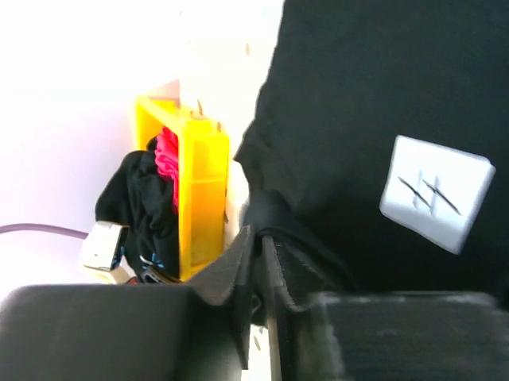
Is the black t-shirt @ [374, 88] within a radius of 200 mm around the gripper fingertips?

Yep.

